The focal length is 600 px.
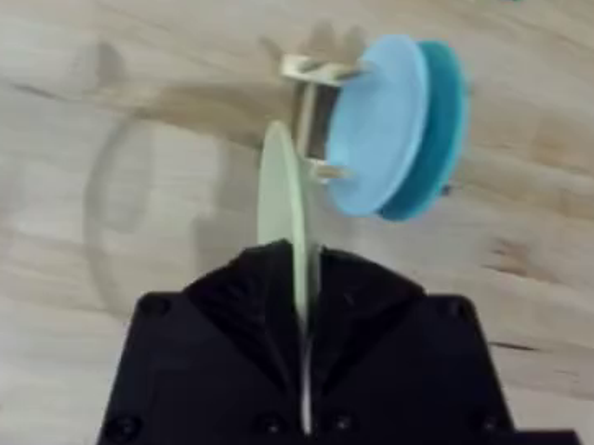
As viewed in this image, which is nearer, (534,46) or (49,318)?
(49,318)

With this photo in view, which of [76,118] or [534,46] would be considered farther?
[534,46]

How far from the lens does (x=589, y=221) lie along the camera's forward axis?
0.49 meters

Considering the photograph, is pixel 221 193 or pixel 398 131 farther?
pixel 221 193

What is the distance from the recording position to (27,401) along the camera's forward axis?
40.7 cm

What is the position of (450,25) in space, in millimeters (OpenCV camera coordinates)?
(115, -148, 446)

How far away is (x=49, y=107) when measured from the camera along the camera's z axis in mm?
389

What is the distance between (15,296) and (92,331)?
5.5 centimetres

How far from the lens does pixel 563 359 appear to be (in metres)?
0.50

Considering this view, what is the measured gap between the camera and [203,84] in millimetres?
410

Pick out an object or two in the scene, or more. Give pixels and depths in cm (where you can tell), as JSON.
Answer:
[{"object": "blue plate", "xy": [387, 125], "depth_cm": 35.4}, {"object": "dish rack", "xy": [321, 116], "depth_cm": 42.4}, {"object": "cream plate", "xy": [287, 233]}]

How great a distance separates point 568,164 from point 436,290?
0.15 meters

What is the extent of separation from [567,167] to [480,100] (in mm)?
95

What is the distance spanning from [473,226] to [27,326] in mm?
333

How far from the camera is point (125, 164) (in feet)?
1.33

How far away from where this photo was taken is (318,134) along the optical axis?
0.42 meters

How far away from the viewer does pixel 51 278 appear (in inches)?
15.82

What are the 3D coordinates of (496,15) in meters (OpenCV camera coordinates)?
(0.152, -0.158, 0.453)
